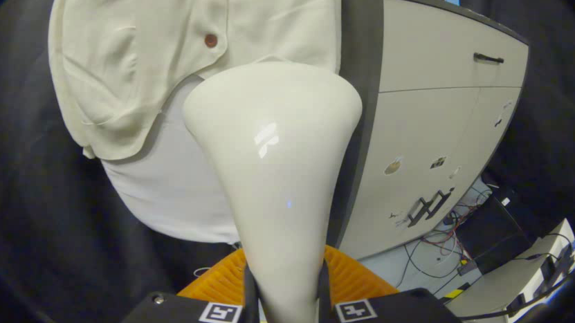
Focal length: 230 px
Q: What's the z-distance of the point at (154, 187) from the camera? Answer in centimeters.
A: 28.3 centimeters
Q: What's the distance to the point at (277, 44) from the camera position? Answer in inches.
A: 7.9 inches
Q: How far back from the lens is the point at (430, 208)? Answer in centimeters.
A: 57.9 centimeters
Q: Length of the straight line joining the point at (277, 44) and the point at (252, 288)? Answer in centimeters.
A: 23.2 centimeters
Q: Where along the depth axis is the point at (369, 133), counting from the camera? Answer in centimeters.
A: 29.5 centimeters
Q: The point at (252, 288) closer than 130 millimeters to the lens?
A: yes
